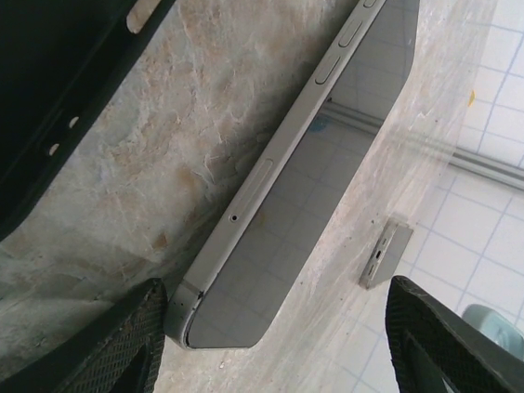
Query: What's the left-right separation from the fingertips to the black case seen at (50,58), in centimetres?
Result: left by 3.3 centimetres
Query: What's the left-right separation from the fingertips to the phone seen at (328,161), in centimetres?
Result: right by 1.8 centimetres
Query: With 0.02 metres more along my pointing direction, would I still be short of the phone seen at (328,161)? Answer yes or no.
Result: yes
